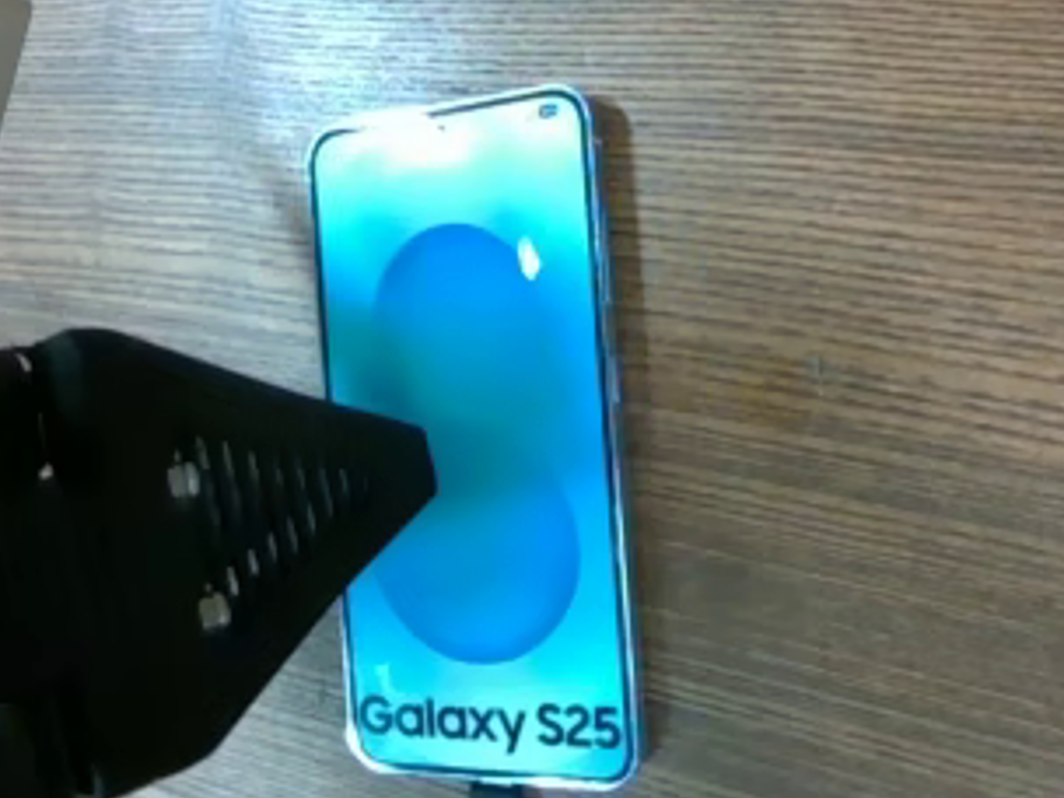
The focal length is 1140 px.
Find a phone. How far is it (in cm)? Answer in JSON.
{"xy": [460, 183], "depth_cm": 24.4}
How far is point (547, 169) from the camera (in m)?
0.23
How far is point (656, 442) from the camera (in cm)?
23.8
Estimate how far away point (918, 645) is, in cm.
22.0
